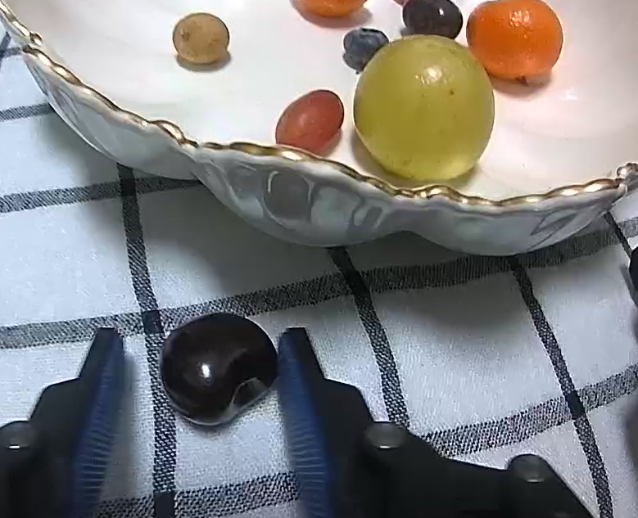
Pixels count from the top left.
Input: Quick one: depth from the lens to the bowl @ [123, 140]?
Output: approximately 108 mm
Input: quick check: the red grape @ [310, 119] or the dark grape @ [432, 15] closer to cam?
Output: the red grape
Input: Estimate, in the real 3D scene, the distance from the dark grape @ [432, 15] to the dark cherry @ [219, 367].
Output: approximately 183 mm
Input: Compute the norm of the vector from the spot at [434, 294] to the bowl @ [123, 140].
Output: approximately 101 mm
